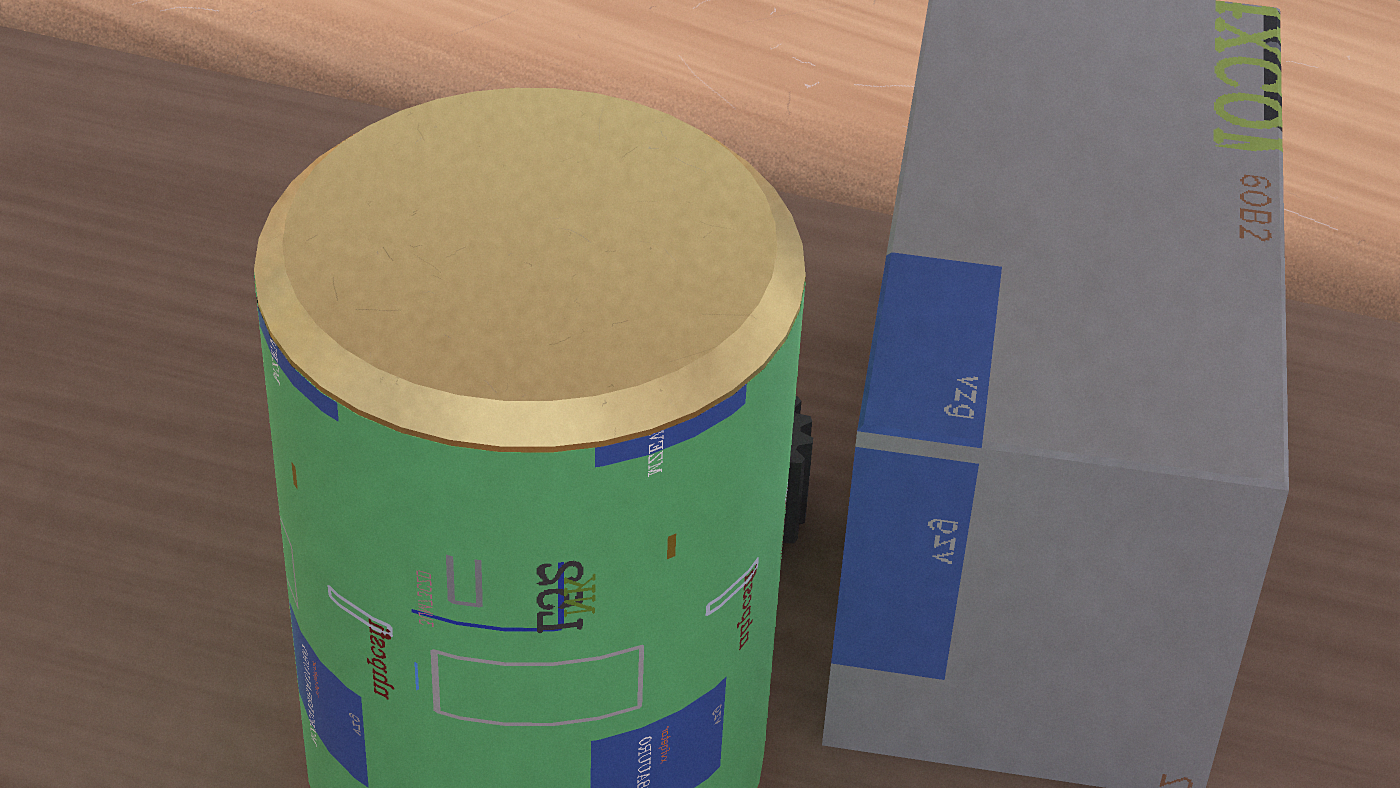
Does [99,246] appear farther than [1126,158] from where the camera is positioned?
Yes

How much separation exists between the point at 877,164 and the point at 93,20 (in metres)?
0.183

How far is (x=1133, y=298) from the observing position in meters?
0.388

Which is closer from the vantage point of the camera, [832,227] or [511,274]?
[511,274]

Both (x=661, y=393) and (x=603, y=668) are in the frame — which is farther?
(x=603, y=668)

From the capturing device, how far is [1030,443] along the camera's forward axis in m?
0.363

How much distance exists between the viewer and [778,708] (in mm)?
420

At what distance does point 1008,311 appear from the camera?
385 mm

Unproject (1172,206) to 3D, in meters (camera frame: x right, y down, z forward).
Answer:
(0.076, -0.030, 0.405)

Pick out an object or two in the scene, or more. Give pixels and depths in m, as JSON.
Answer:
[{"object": "box", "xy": [1071, 395], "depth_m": 0.371}]

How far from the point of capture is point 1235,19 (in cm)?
44.5

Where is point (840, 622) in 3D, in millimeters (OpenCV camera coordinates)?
(22, 36, 393)

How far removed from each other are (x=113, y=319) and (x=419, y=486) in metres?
0.185

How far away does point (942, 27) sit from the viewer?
44.0cm

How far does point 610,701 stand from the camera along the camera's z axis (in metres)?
0.348

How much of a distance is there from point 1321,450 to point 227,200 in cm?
22.3

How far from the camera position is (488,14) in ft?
1.911

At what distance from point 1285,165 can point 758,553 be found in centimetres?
24.4
